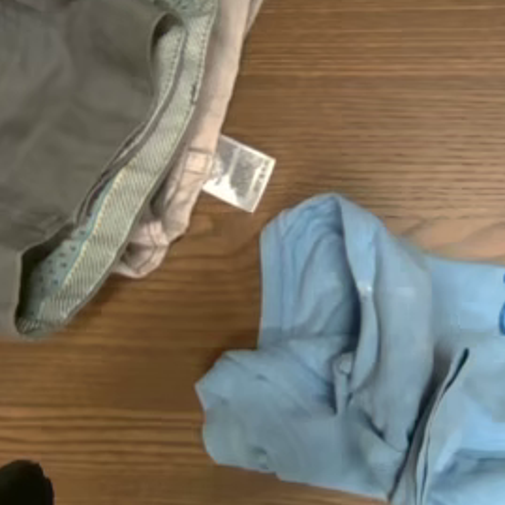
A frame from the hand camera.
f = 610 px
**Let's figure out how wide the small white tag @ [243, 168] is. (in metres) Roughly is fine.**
0.03 metres

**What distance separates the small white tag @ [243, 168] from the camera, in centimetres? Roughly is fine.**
38 centimetres

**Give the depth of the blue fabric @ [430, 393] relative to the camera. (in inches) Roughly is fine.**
13 inches

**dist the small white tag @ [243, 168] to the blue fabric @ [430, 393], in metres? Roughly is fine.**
0.18 metres

